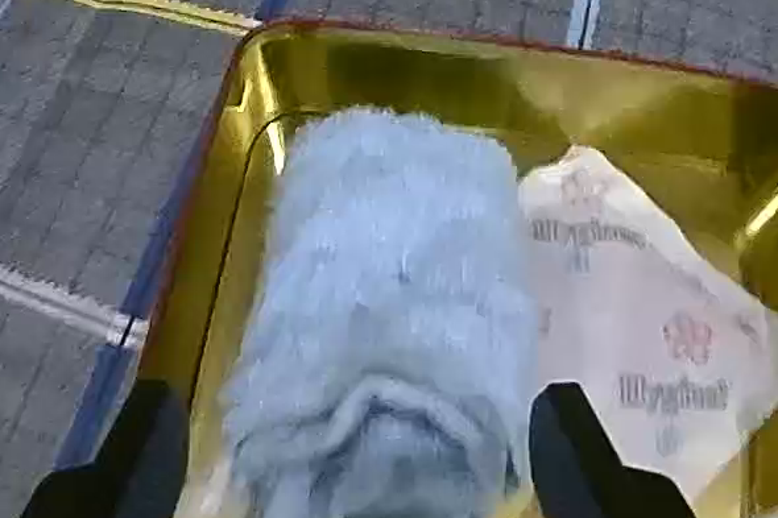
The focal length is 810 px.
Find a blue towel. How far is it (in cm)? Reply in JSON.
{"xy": [380, 385], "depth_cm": 14.0}
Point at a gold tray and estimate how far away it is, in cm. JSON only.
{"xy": [768, 177], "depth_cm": 22.8}
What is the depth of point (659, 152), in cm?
23.5
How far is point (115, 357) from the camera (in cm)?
21.7
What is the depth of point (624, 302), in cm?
19.8
